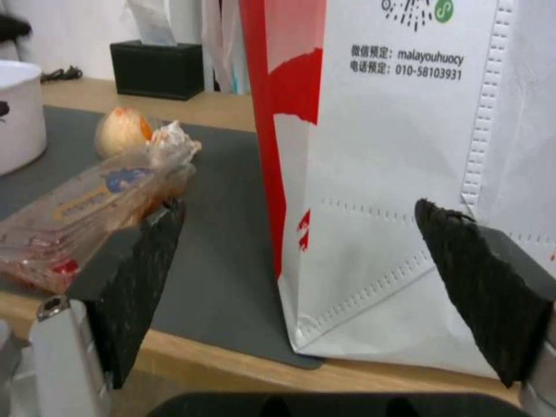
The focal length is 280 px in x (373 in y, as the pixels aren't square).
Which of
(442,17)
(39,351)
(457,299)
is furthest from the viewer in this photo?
(442,17)

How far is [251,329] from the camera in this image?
0.24 m

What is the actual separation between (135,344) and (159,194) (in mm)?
291

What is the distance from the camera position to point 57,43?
34.44 inches

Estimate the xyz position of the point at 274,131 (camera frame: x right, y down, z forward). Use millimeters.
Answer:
(-3, -41, 197)

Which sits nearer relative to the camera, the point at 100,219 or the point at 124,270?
the point at 124,270

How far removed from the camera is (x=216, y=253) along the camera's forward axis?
12.25 inches

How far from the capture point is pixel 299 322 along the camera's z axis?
0.688 feet

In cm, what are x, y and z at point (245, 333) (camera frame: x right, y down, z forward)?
(-2.8, 7.8, 23.6)

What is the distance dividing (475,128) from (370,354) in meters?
0.13

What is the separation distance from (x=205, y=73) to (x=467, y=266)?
2.738 feet

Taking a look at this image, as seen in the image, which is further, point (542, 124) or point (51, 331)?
point (542, 124)

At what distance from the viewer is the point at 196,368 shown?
21.7cm

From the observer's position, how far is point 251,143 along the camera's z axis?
0.54 meters

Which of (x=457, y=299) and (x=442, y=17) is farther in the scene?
(x=442, y=17)

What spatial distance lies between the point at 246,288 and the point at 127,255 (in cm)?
19.3

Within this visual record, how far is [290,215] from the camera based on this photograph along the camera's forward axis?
198 millimetres

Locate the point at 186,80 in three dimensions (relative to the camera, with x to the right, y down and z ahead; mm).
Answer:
(-240, -253, 733)

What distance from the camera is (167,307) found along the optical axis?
25.3cm

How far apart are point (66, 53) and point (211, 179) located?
0.79m

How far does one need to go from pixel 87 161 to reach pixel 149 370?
0.34 metres

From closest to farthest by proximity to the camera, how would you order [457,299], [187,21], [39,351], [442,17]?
1. [39,351]
2. [457,299]
3. [442,17]
4. [187,21]

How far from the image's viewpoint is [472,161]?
157 millimetres
